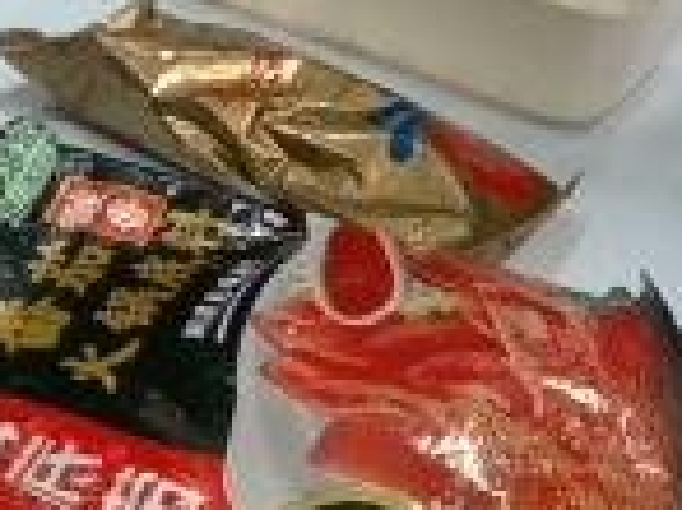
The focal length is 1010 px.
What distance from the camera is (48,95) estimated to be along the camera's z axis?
0.371 m

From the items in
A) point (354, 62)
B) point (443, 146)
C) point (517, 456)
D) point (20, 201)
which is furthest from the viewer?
point (354, 62)

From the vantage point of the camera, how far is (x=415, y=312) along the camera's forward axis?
0.793 ft

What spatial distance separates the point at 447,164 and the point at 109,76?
0.116 m

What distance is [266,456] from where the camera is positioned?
0.204 meters

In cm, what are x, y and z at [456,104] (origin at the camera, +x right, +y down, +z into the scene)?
(4.6, -6.2, 42.3)

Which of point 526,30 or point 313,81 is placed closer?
point 313,81

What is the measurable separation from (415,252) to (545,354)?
2.12 inches

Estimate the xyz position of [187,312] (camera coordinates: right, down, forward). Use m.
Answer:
(-0.038, 0.014, 0.242)

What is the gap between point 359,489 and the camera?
0.196m

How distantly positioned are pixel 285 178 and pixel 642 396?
13.4cm

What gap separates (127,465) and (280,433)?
0.032m

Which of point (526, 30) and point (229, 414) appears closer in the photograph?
point (229, 414)

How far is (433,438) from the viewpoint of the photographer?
8.07 inches

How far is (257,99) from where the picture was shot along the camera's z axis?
1.108 ft

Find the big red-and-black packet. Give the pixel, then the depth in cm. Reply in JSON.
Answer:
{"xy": [303, 438], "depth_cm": 20.7}

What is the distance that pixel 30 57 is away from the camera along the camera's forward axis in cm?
34.6

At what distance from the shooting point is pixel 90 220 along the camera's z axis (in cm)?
27.4
